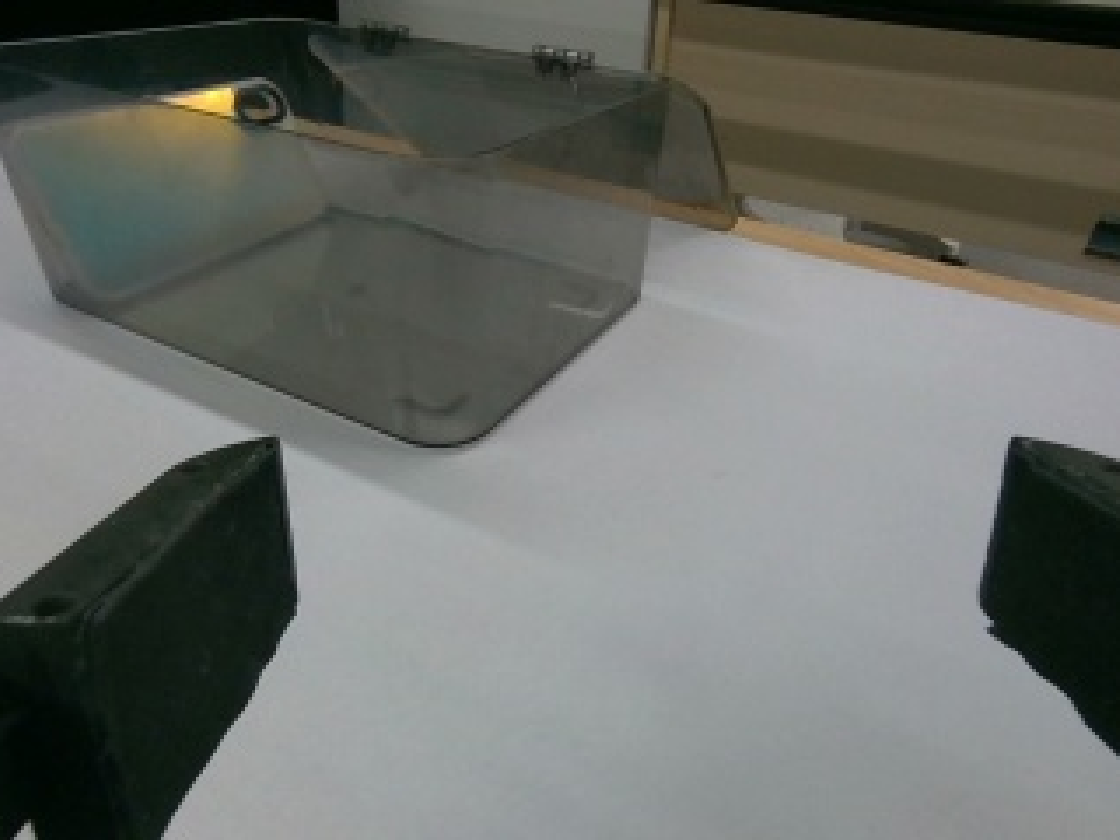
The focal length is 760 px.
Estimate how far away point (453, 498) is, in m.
0.239
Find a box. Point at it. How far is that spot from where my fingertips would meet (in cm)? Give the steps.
Where the fingertips would meet: at (629, 463), depth ~ 11.2 cm
Box: at (337, 201), depth ~ 22.0 cm
Ahead = object depth - fingertip depth = 22.0 - 11.2 = 10.8 cm
Right of the fingertips ~ -7.6 cm
Down from the fingertips ~ -7.0 cm
Distance = sqrt(ahead**2 + right**2 + down**2) = sqrt(10.8**2 + (-7.6)**2 + (-7.0)**2) = 14.9 cm
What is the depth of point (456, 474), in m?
0.249
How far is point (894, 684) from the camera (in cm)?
18.9
